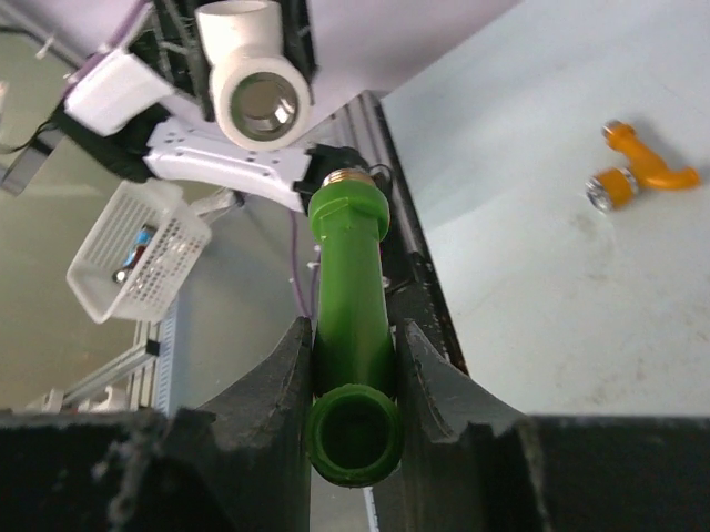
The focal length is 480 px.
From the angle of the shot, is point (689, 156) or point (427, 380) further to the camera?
point (689, 156)

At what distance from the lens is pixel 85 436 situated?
0.034 m

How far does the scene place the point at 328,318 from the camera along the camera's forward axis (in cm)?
12.7

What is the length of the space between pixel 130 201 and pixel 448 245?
2.498 ft

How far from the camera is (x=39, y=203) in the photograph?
1.246m

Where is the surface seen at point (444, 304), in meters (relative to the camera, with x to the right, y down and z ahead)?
(0.102, 0.044, 0.545)

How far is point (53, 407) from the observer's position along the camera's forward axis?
908 mm

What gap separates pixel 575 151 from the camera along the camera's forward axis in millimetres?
526

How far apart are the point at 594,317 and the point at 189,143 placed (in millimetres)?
467

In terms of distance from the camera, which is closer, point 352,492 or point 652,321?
point 652,321

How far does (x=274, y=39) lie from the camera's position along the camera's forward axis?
0.195m

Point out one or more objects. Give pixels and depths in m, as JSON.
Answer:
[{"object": "orange faucet", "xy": [642, 166], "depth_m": 0.446}, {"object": "green faucet", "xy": [352, 288], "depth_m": 0.130}, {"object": "white basket", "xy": [139, 265], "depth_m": 0.794}, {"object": "elbow", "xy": [253, 78], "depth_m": 0.183}]

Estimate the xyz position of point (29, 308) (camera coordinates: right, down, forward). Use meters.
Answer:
(-1.001, 0.132, 1.466)

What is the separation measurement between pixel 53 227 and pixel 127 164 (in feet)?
3.100

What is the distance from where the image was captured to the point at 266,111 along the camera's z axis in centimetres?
19.4

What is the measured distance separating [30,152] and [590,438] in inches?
35.15

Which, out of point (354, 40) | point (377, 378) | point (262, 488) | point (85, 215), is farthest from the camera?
point (85, 215)

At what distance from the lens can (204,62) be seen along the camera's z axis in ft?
0.664
